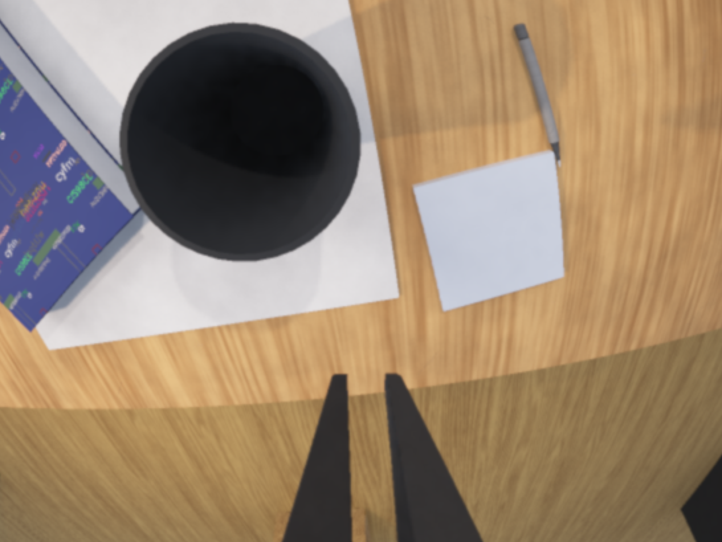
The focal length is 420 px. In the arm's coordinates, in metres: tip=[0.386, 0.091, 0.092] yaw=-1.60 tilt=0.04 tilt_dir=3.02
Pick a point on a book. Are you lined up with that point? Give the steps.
Book: pixel (5, 159)
Spot straight below the gripper: (351, 184)
Offset right in the image: about -0.207 m
Offset up in the image: about 0.038 m
Image right, in the arm's axes = (cos(yaw), sin(yaw)) = (cos(-1.60), sin(-1.60)) = (-0.029, -1.000)
Image up, in the arm's axes = (-sin(yaw), cos(yaw)) = (1.000, -0.029)
Move = offset right * image right + offset up * image up = -0.207 * (-0.029, -1.000) + 0.038 * (1.000, -0.029) = (0.044, 0.206) m
Goal = tip + move = (0.386, 0.091) + (0.044, 0.206) = (0.430, 0.297) m
Length of the move = sqrt(0.044^2 + 0.206^2) = 0.211 m
Lined up (within 0.02 m)? 0.211 >= 0.02, so no
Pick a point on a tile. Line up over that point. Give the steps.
Tile: pixel (493, 228)
Spot straight below the gripper: (351, 184)
Offset right in the image: about 0.087 m
Offset up in the image: about -0.022 m
Image right, in the arm's axes = (cos(yaw), sin(yaw)) = (cos(-1.60), sin(-1.60)) = (-0.029, -1.000)
Image up, in the arm's axes = (-sin(yaw), cos(yaw)) = (1.000, -0.029)
Move = offset right * image right + offset up * image up = 0.087 * (-0.029, -1.000) + (-0.022) * (1.000, -0.029) = (-0.025, -0.086) m
Goal = tip + move = (0.386, 0.091) + (-0.025, -0.086) = (0.361, 0.005) m
Length of the move = sqrt((-0.025)^2 + (-0.086)^2) = 0.090 m
Lined up before moving (within 0.02 m)? 0.090 >= 0.02, so no
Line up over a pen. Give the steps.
Pen: pixel (538, 88)
Spot straight below the gripper: (351, 184)
Offset right in the image: about 0.102 m
Offset up in the image: about 0.064 m
Image right, in the arm's axes = (cos(yaw), sin(yaw)) = (cos(-1.60), sin(-1.60)) = (-0.029, -1.000)
Image up, in the arm's axes = (-sin(yaw), cos(yaw)) = (1.000, -0.029)
Move = offset right * image right + offset up * image up = 0.102 * (-0.029, -1.000) + 0.064 * (1.000, -0.029) = (0.061, -0.104) m
Goal = tip + move = (0.386, 0.091) + (0.061, -0.104) = (0.447, -0.013) m
Length of the move = sqrt(0.061^2 + (-0.104)^2) = 0.121 m
Lined up before moving (within 0.02 m)? 0.121 >= 0.02, so no
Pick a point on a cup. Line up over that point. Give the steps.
Cup: pixel (240, 142)
Spot straight below the gripper: (351, 184)
Offset right in the image: about -0.060 m
Offset up in the image: about 0.027 m
Image right, in the arm's axes = (cos(yaw), sin(yaw)) = (cos(-1.60), sin(-1.60)) = (-0.029, -1.000)
Image up, in the arm's axes = (-sin(yaw), cos(yaw)) = (1.000, -0.029)
Move = offset right * image right + offset up * image up = -0.060 * (-0.029, -1.000) + 0.027 * (1.000, -0.029) = (0.029, 0.059) m
Goal = tip + move = (0.386, 0.091) + (0.029, 0.059) = (0.415, 0.150) m
Length of the move = sqrt(0.029^2 + 0.059^2) = 0.066 m
Lined up before moving (within 0.02 m)? 0.066 >= 0.02, so no
